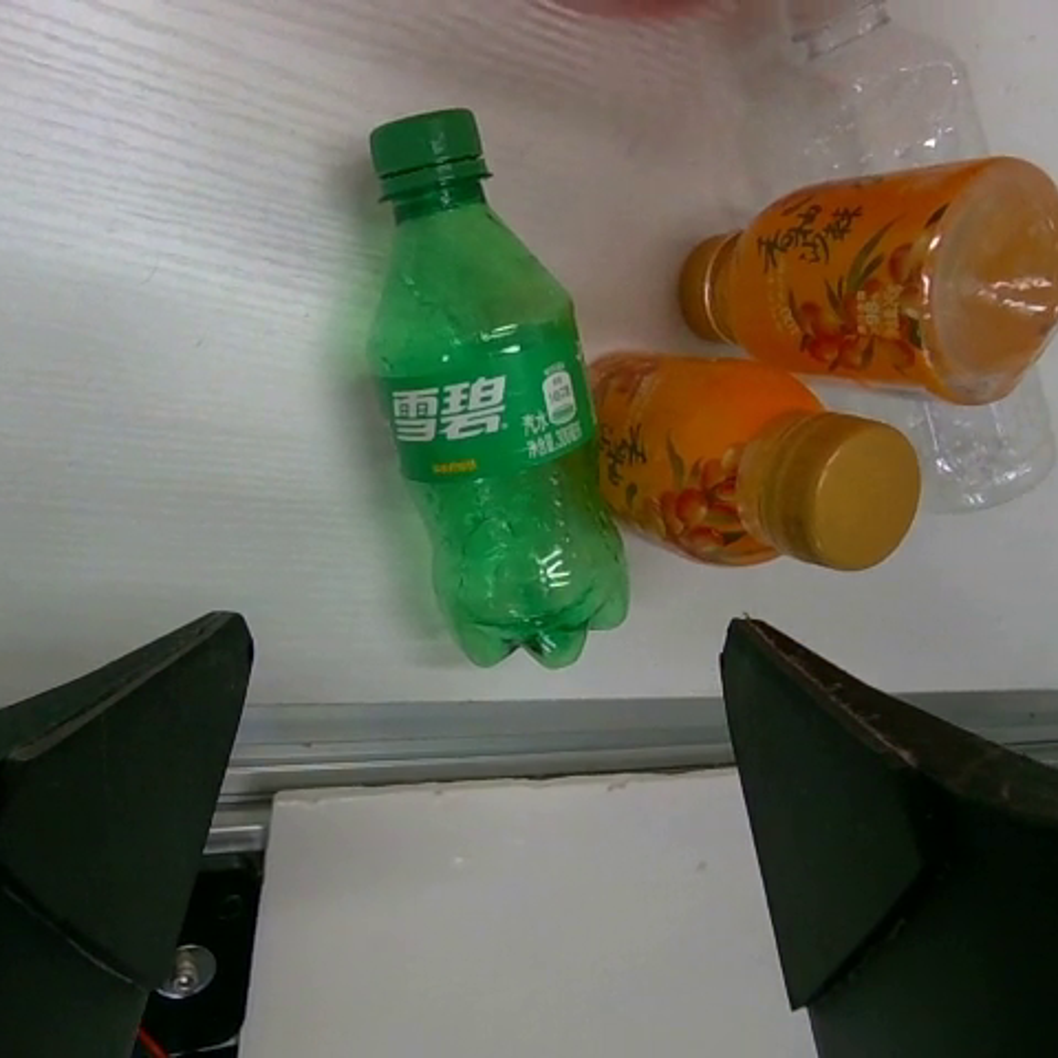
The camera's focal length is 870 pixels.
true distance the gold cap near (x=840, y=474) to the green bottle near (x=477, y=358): 9.6 centimeters.
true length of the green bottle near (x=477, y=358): 15.6 centimeters.
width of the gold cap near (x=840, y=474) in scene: 4.5 centimeters.
